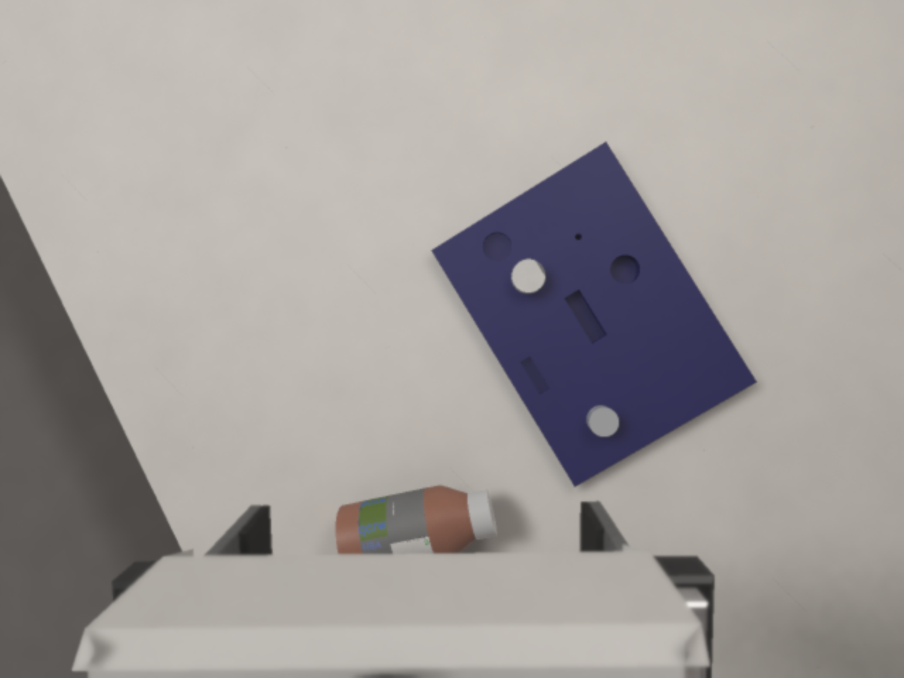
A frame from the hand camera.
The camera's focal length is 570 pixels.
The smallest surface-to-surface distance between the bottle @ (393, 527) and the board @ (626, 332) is 2 in.
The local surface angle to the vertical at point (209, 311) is 90 deg.
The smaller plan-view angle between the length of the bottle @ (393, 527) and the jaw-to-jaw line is 12 deg.
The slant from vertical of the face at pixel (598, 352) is 90 deg.
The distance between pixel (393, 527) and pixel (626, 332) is 8 in.
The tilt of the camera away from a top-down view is 5 deg.
